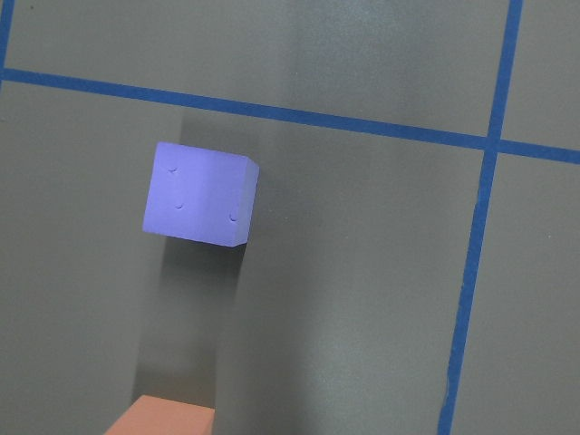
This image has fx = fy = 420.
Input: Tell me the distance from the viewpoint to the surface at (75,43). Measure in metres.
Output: 0.341 m
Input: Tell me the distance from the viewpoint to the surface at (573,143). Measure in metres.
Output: 0.317 m
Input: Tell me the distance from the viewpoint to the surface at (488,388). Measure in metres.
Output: 0.321 m
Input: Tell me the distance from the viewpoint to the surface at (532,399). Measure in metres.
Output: 0.319 m
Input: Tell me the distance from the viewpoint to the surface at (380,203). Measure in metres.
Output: 0.326 m
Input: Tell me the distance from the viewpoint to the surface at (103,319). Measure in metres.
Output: 0.339 m
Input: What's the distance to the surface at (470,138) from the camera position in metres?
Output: 0.322 m
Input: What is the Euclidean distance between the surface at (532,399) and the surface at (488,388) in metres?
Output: 0.034 m
